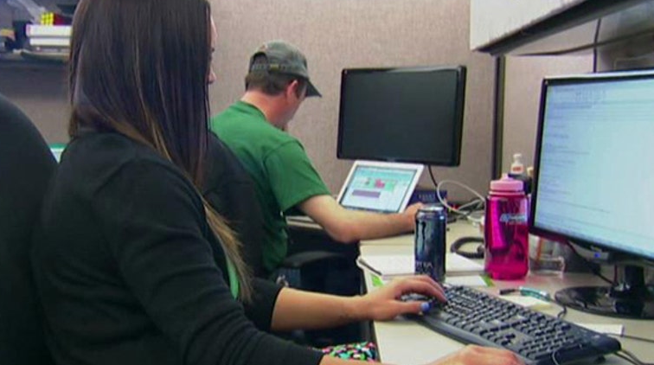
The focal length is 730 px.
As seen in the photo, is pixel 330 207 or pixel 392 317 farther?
pixel 330 207

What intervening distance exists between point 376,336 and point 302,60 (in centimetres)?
130

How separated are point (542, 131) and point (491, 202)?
17cm

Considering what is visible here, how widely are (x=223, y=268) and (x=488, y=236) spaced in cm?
62

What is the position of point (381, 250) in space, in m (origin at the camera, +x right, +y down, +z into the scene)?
(0.13, 0.16, 1.72)

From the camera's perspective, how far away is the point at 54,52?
233cm

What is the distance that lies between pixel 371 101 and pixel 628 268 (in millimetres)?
1242

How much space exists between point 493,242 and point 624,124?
0.36 meters

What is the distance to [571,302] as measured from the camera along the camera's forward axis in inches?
47.0

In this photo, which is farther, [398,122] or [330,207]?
[398,122]

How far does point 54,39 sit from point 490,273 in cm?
161

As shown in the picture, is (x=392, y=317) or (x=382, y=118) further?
(x=382, y=118)

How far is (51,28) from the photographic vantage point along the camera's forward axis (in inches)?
91.0

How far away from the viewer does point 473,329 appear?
1007 mm

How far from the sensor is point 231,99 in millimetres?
2554

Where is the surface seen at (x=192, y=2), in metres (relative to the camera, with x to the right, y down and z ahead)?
(-0.17, -0.23, 0.95)

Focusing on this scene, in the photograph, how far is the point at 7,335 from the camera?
2.77 feet

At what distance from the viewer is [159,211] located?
82cm

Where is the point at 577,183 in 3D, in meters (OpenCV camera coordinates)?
(0.44, 0.00, 1.25)

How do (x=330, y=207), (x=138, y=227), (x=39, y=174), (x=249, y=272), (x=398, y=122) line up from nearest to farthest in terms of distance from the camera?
(x=138, y=227) → (x=39, y=174) → (x=249, y=272) → (x=330, y=207) → (x=398, y=122)

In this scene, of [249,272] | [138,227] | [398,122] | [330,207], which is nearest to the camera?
[138,227]

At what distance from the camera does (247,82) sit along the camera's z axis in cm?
218

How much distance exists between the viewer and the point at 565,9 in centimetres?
122
